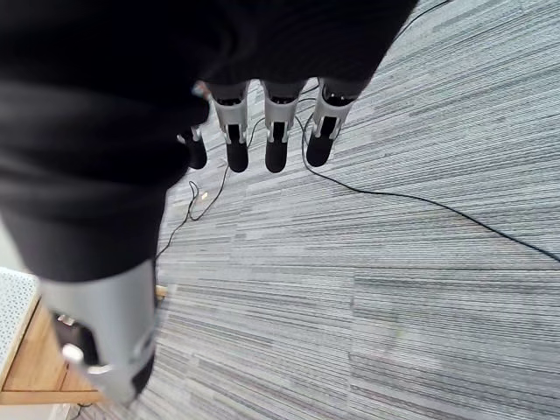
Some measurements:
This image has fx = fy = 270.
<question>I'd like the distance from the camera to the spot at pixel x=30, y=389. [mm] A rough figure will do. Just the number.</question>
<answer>775</answer>
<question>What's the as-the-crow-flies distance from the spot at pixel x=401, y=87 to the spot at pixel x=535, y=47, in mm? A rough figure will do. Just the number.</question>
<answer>259</answer>
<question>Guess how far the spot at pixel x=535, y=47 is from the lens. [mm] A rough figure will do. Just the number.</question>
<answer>535</answer>
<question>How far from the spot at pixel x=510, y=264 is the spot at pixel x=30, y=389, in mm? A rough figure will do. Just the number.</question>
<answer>1198</answer>
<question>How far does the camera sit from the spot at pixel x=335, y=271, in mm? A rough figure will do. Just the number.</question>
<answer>643</answer>
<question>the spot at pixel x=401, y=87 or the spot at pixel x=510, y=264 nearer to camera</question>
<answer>spot at pixel x=510, y=264</answer>
